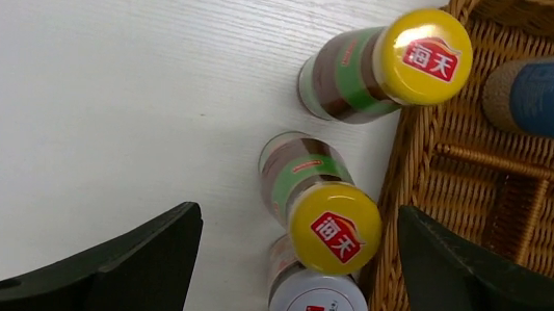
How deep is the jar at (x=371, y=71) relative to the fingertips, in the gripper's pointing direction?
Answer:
About 42 millimetres, forward only.
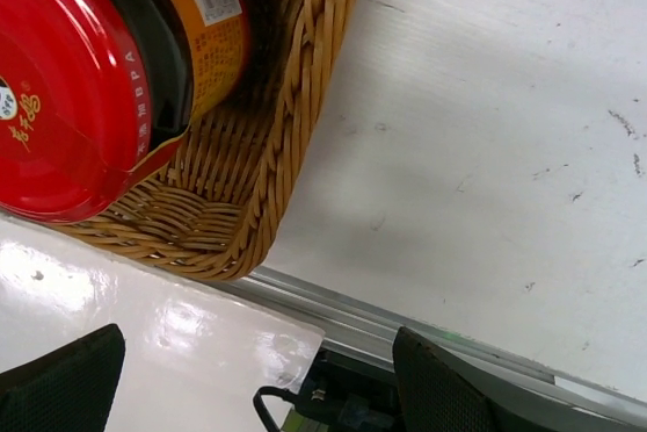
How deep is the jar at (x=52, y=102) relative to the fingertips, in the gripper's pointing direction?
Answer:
About 9 millimetres, forward only.
